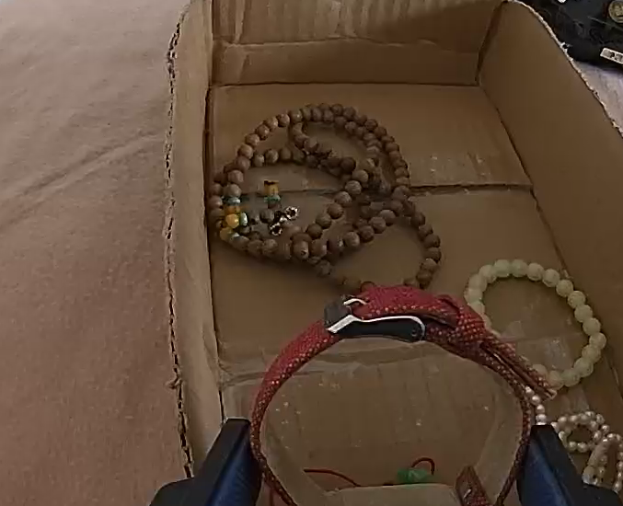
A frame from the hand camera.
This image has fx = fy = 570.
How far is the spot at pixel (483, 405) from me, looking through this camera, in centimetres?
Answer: around 19.4 cm
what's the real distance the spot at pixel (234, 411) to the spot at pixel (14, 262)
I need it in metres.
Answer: around 0.118 m
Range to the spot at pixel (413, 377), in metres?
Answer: around 0.202 m
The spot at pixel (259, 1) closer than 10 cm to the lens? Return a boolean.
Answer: false
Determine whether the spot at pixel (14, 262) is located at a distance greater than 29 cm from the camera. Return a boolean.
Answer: false
